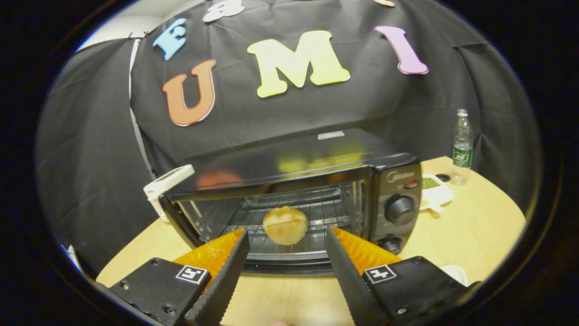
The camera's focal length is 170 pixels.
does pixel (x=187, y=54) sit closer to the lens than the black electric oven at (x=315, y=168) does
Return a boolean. false
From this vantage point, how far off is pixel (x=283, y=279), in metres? 0.228
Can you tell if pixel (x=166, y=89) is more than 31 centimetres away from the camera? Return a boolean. true
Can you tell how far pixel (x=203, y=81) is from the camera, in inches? 22.3
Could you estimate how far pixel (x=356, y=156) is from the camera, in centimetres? 19.2
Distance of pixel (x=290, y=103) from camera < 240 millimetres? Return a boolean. false
